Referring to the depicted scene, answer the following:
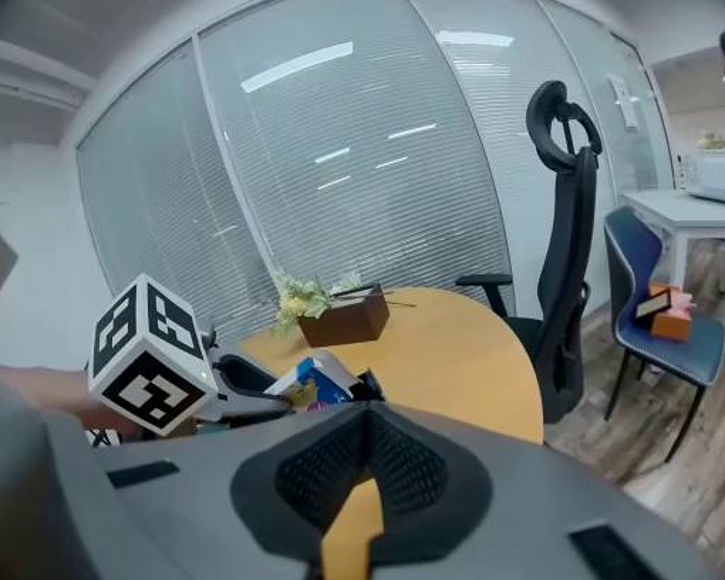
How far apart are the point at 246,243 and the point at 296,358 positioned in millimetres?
631

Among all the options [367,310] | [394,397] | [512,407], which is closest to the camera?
[512,407]

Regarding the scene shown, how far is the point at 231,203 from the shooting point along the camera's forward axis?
838mm

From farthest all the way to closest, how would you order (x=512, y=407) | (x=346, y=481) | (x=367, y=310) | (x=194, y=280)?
(x=194, y=280)
(x=367, y=310)
(x=512, y=407)
(x=346, y=481)

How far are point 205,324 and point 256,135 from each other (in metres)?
0.975

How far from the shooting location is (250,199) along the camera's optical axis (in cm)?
83.8

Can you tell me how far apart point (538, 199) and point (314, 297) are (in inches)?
45.40

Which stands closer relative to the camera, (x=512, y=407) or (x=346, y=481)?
(x=346, y=481)

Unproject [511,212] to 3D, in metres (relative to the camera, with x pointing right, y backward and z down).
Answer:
(0.703, -0.869, -0.374)

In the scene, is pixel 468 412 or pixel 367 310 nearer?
pixel 468 412

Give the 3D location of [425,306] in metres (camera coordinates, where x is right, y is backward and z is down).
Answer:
(0.166, -0.549, 0.043)

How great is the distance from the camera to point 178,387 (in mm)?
104

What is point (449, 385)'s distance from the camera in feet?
0.907

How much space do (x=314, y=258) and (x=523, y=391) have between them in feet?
2.808

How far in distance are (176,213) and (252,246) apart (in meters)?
0.445

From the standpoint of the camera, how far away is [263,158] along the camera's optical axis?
0.796 metres

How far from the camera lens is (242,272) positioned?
0.915 metres

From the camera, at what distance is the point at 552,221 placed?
876 mm

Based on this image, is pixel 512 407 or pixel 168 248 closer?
pixel 512 407

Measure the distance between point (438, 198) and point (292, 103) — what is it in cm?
76.3

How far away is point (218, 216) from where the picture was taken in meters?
0.846

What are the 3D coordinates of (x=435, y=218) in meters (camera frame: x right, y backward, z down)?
(0.320, -0.891, -0.317)

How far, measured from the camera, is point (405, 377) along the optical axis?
328 millimetres
